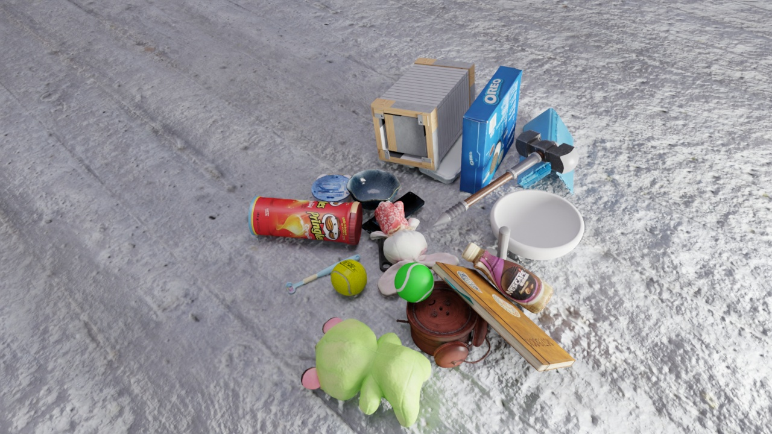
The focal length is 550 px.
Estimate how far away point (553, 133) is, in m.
1.234
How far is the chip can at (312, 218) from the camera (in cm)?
110.7
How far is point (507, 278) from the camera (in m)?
0.949
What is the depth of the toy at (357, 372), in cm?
86.0
